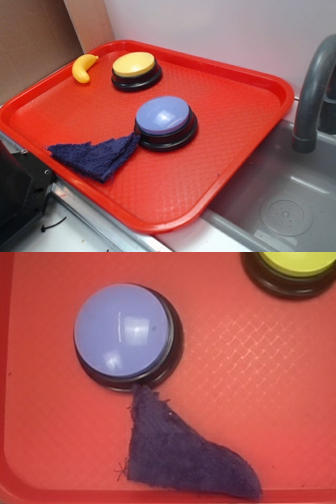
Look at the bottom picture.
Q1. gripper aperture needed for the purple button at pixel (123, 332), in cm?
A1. 7.3

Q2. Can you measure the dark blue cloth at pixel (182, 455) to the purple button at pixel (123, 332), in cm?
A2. 9.9

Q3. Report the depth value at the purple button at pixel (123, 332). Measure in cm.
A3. 25.5

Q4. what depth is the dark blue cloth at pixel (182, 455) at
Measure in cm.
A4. 26.8

